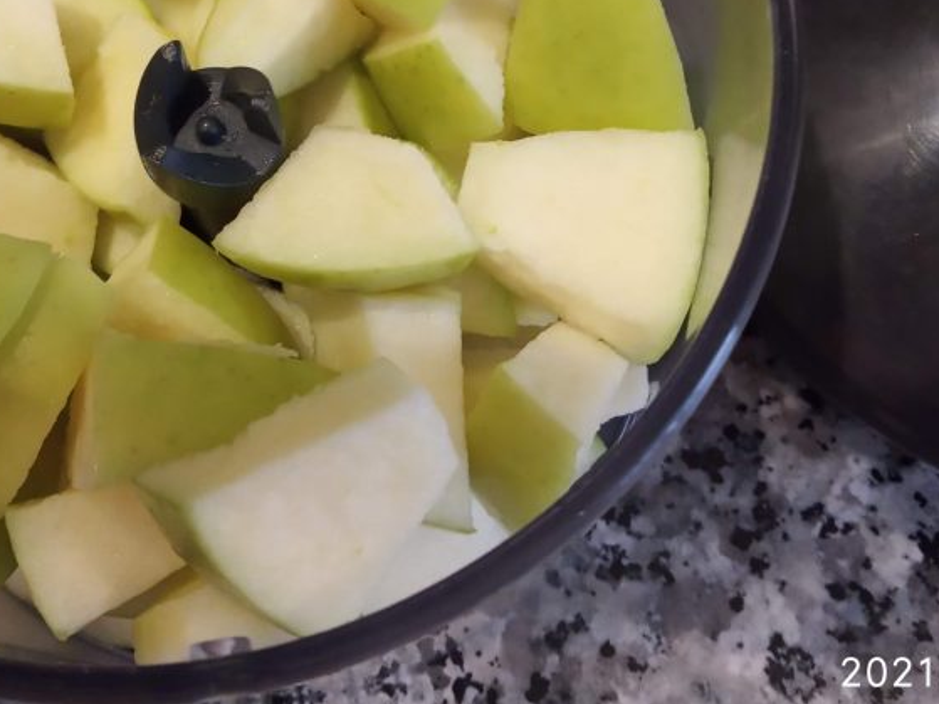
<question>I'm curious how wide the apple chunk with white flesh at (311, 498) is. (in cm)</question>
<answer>2.7 centimetres</answer>
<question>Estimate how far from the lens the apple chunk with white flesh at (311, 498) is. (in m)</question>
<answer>0.231 metres</answer>
